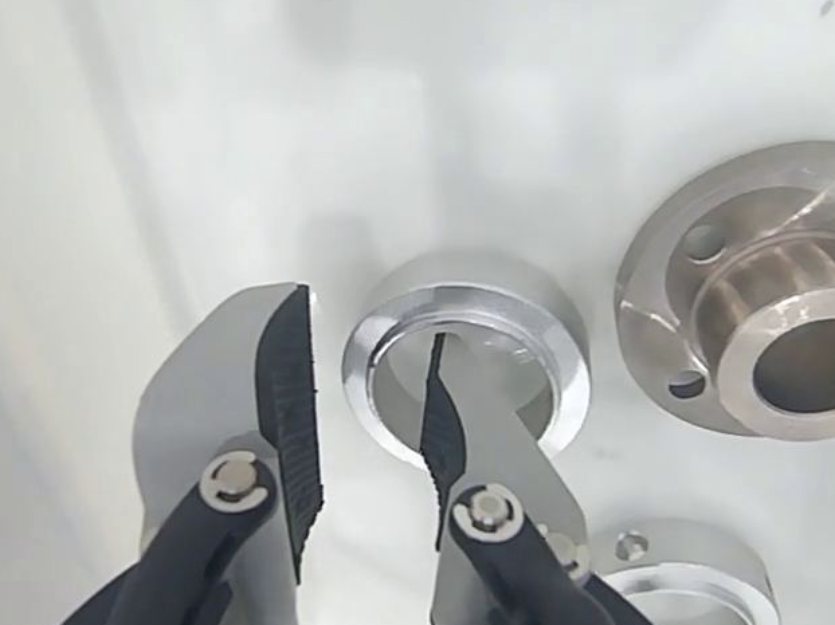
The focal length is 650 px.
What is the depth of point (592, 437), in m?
0.144
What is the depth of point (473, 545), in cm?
8.2
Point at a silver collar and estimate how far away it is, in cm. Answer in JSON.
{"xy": [726, 563], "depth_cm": 14.5}
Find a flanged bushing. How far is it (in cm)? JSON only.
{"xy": [794, 295], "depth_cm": 9.2}
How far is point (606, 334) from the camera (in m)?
0.129
